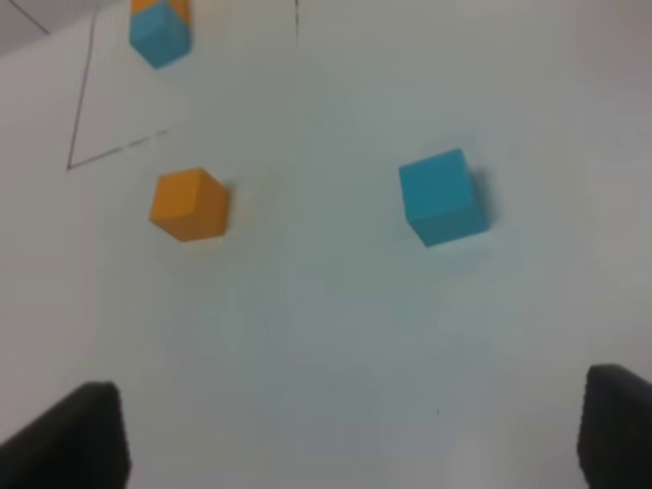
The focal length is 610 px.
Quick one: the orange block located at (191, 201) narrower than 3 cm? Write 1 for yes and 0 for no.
0
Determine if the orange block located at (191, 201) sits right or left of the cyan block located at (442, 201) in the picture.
left
